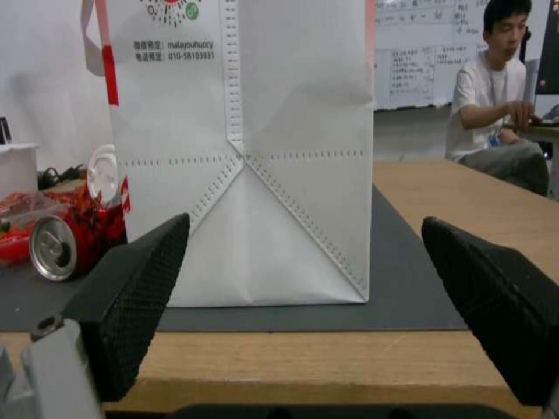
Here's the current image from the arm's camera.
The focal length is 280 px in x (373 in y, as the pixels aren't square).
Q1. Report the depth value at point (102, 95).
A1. 30.6 in

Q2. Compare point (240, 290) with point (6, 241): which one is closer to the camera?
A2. point (240, 290)

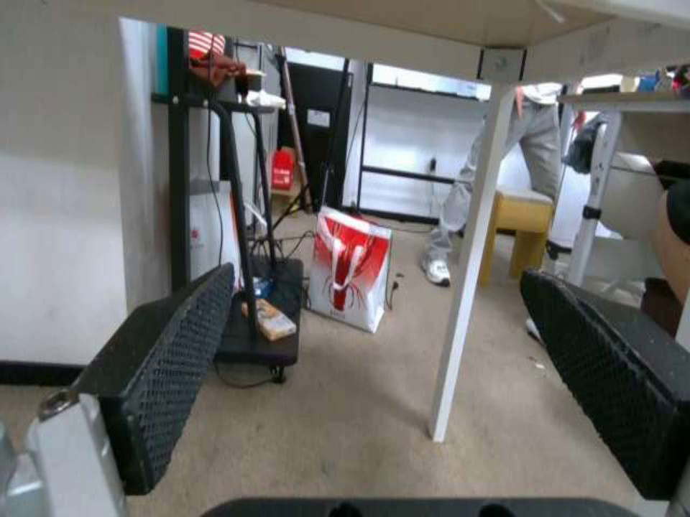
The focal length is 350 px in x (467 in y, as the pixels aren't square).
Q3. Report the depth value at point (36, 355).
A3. 34.3 in

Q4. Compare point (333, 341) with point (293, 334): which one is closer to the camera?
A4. point (293, 334)

